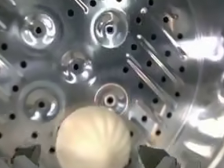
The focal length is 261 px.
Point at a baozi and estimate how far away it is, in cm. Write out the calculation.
Position in the image: (94, 137)
Endpoints: (56, 140), (131, 140)
Apparent size = 131 − 56 = 75 px
Actual size ≈ 7.3 cm
Distance from the camera = focal length × actual size / apparent size = 261 × 7.3 / 75 = 25.4 cm
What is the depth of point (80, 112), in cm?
25.5
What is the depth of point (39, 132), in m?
0.268
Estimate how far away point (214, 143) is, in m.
0.236
